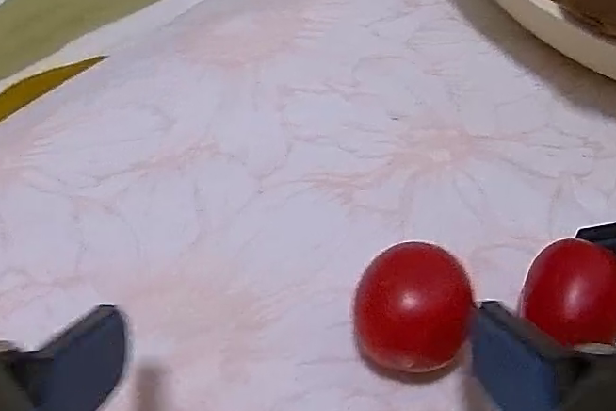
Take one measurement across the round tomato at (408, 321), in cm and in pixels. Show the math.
Physical span ~ 3.3 cm
Edge pixels: (394, 371), (431, 244)
Span in the image = sqrt((431 - 394)**2 + (371 - 244)**2) = 132 px
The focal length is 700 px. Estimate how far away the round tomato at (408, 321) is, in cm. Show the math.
Distance from the camera = focal length * physical span / span in the image = 700 * 3.3 / 132 = 17.5 cm
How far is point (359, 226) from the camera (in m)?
0.20
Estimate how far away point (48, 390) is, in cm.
11.3
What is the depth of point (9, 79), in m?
0.50
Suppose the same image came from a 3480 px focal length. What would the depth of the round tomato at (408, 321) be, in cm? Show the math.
Distance from the camera = focal length * physical span / span in the image = 3480 * 3.3 / 132 = 87.0 cm
